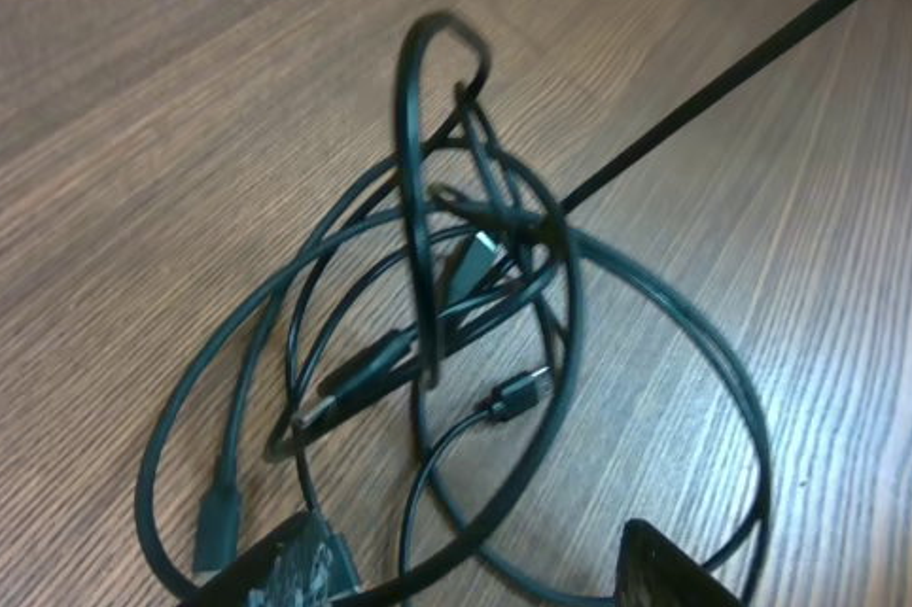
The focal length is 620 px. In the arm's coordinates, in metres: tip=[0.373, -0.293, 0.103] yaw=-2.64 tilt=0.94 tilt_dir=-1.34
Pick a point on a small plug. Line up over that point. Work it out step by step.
Small plug: at (216, 543)
Where the gripper would land: (349, 578)
Offset right in the picture ~ -0.040 m
Offset up in the picture ~ 0.008 m
Picture right, in the arm's axes = (cos(yaw), sin(yaw)) = (cos(-2.64), sin(-2.64)) = (-0.877, -0.481)
Picture up, in the arm's axes = (-sin(yaw), cos(yaw)) = (0.481, -0.877)
Move = offset right * picture right + offset up * picture up = -0.040 * (-0.877, -0.481) + 0.008 * (0.481, -0.877) = (0.039, 0.012) m
New position = tip + move = (0.373, -0.293) + (0.039, 0.012) = (0.412, -0.281) m
Length of the move = sqrt(0.039**2 + 0.012**2) = 0.041 m
Lined up to begin with (within 0.02 m)? 0.041 >= 0.02, so no
